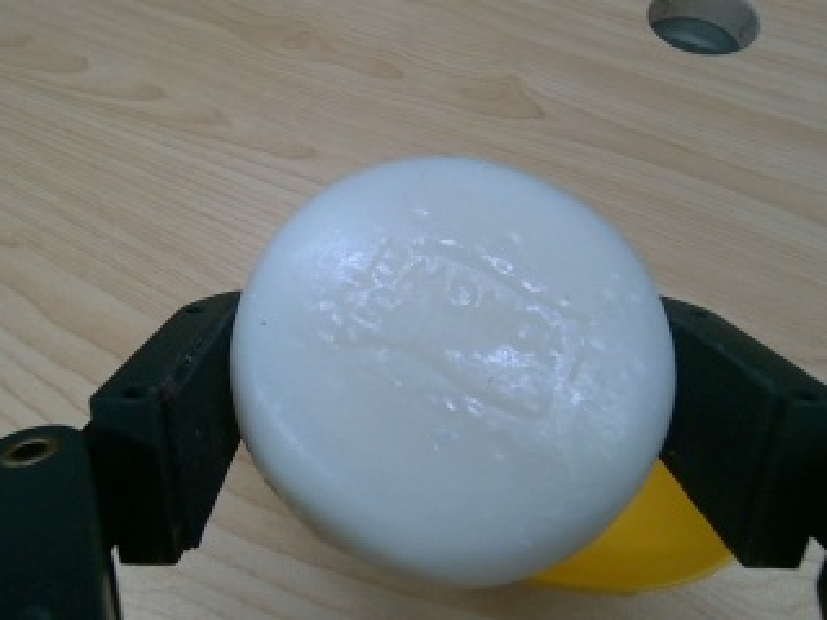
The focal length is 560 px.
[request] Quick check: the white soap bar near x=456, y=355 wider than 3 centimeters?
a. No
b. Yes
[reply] b
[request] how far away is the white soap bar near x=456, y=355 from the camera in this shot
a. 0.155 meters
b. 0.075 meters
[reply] b
